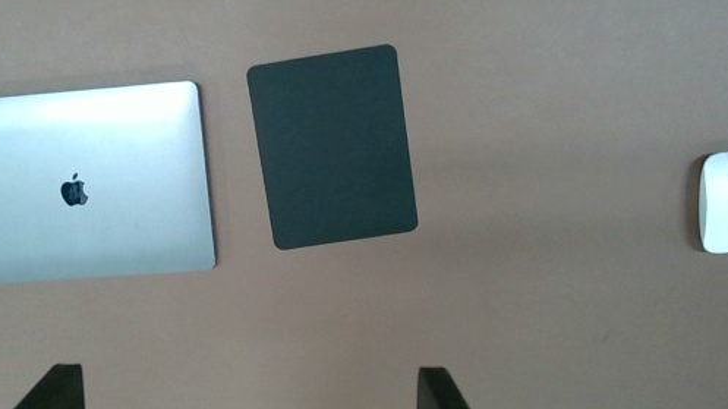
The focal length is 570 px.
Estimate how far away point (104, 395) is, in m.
0.684
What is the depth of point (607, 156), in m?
0.627
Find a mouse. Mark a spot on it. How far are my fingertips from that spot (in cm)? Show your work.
Where the fingertips would meet: at (250, 397), depth ≈ 16.4 cm
Mouse: at (722, 201), depth ≈ 60.7 cm
Ahead = object depth - fingertip depth = 60.7 - 16.4 = 44.3 cm
Right of the fingertips ≈ 48.2 cm
Down from the fingertips ≈ -4.1 cm
Straight-line distance = sqrt(ahead^2 + right^2 + down^2) = sqrt(44.3^2 + 48.2^2 + (-4.1)^2) = 65.6 cm
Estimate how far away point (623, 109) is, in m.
0.619
